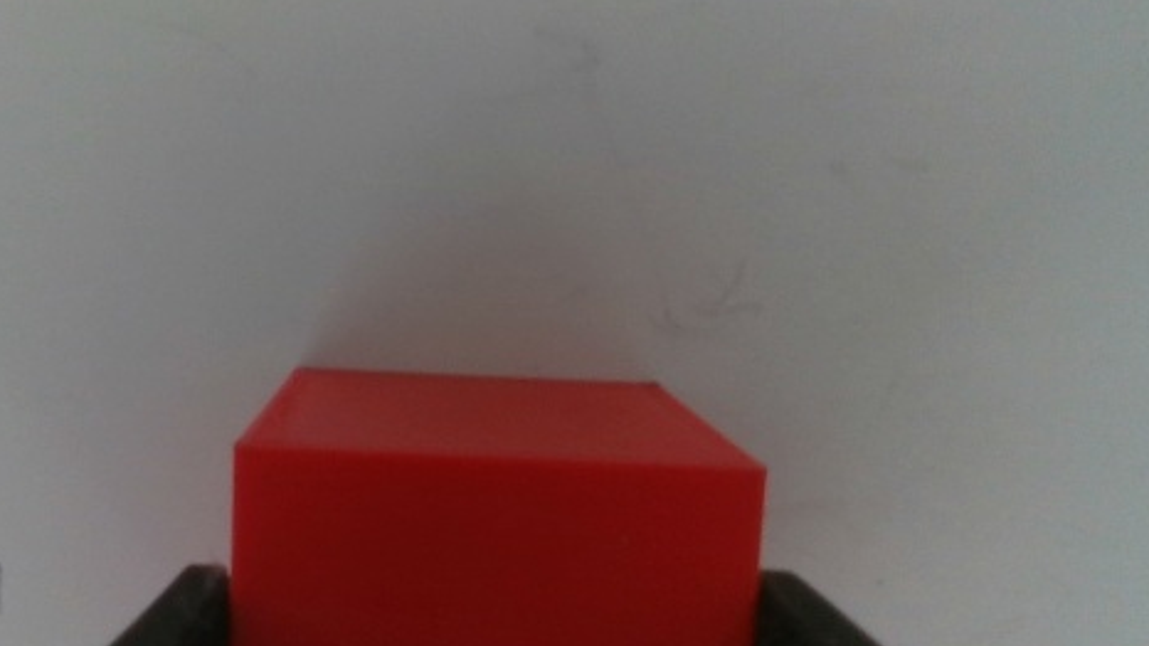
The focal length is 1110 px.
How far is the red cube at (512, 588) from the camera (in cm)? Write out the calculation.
Actual span ~ 5.2 cm
Opposite edges: (232, 584), (755, 592)
Span in pixels = sqrt((755 - 232)**2 + (592 - 584)**2) = 523 px
Depth = focal length * actual span / span in pixels = 1110 * 5.2 / 523 = 11.0 cm
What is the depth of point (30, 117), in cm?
15.7
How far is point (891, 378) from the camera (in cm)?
16.3
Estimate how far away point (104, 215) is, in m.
0.16
